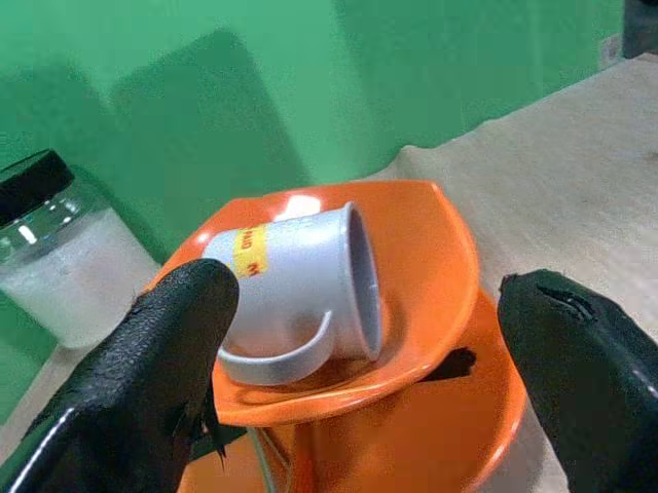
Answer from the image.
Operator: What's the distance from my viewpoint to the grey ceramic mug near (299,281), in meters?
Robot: Looks like 0.197 m.
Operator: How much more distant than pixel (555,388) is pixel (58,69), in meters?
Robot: About 0.250 m further away.
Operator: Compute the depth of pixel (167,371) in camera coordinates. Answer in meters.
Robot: It's about 0.067 m away.
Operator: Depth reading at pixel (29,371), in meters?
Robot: About 0.362 m.
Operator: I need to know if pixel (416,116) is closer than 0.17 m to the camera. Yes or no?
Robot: No.
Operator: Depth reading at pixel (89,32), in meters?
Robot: Around 0.319 m.
